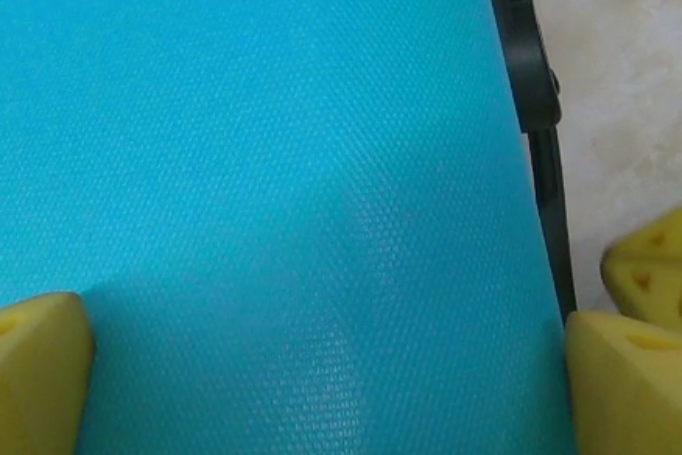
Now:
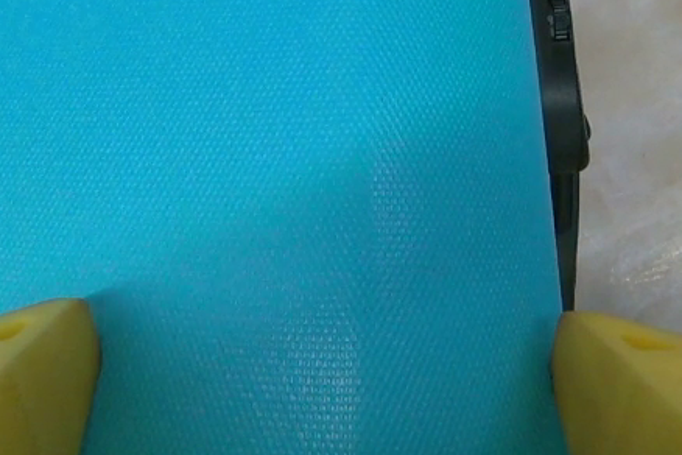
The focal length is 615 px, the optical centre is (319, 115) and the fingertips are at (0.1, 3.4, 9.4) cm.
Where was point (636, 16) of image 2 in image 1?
[578, 7]
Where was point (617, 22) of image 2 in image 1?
[561, 14]
